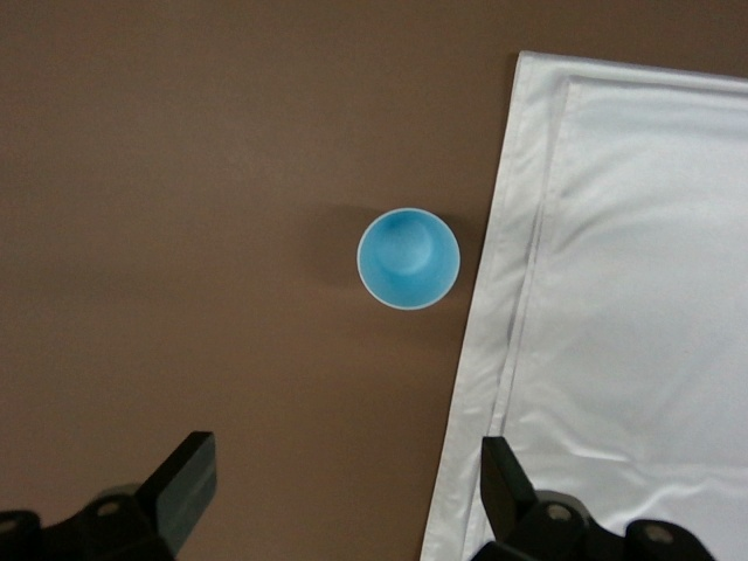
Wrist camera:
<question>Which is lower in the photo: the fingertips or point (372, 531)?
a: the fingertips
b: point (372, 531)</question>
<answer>b</answer>
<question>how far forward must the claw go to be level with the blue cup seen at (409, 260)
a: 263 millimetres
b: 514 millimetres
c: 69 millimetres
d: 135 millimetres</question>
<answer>a</answer>
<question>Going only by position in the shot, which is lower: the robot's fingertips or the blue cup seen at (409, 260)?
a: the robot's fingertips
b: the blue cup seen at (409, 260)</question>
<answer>a</answer>
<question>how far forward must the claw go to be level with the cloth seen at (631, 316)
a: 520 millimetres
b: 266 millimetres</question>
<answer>b</answer>
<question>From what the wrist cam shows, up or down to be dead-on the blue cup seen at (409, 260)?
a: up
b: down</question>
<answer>a</answer>
